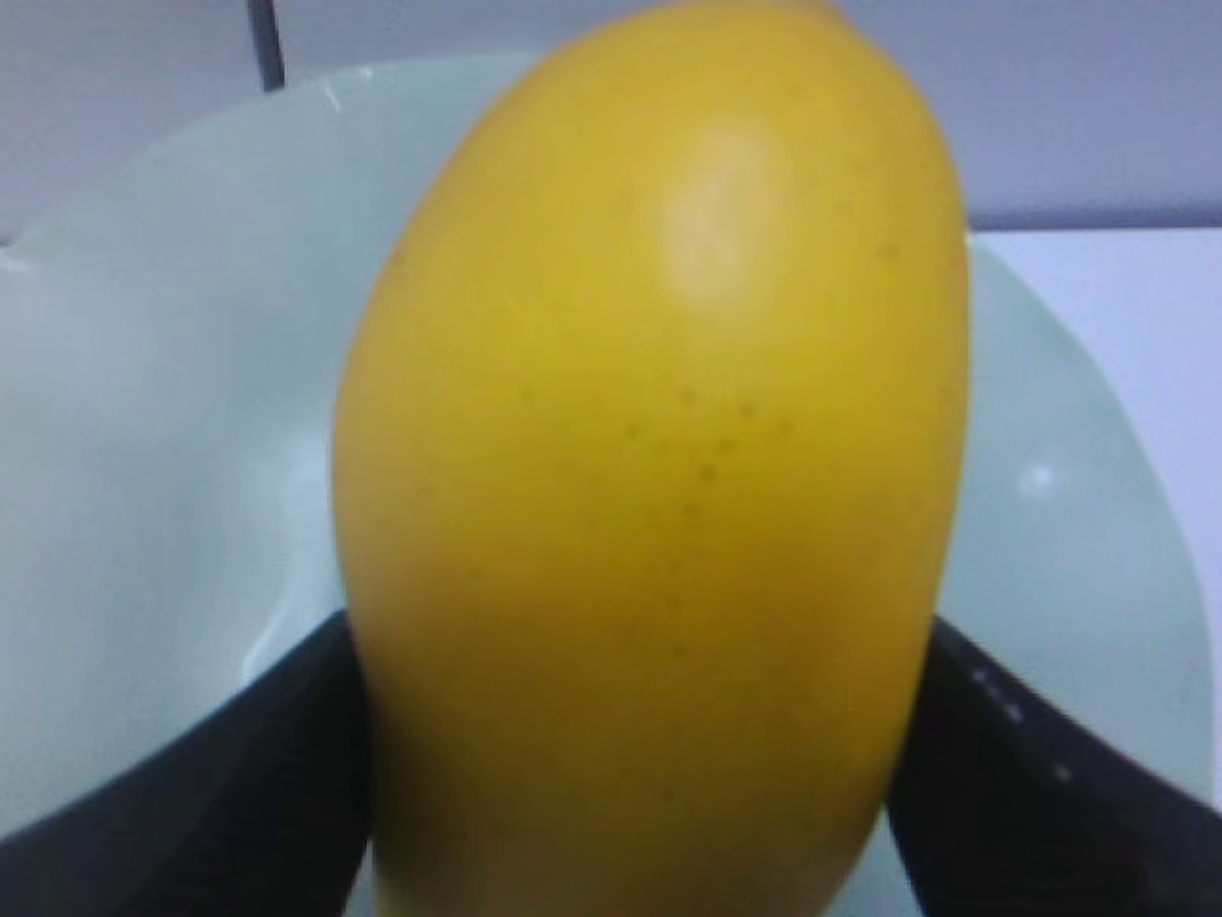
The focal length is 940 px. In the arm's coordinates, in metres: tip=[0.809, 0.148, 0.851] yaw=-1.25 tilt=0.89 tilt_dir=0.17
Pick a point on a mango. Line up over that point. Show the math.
Mango: at (648, 461)
Going straight down, the gripper lands at: (628, 671)
Gap right in the picture: about -0.008 m (measured in the arm's xy plane; from this camera angle, the point appears right of the landing spot)
Gap up in the picture: about 0.004 m
Picture right, in the arm's axes = (cos(yaw), sin(yaw)) = (cos(-1.25), sin(-1.25)) = (0.315, -0.949)
Picture up, in the arm's axes = (-sin(yaw), cos(yaw)) = (0.949, 0.315)
Move = gap right * picture right + gap up * picture up = -0.008 * (0.315, -0.949) + 0.004 * (0.949, 0.315) = (0.001, 0.009) m
Target = tip + move = (0.809, 0.148) + (0.001, 0.009) = (0.810, 0.157) m
Distance to move = sqrt(0.001^2 + 0.009^2) = 0.009 m
Lined up before the move (within 0.02 m)? 0.009 < 0.02, so yes
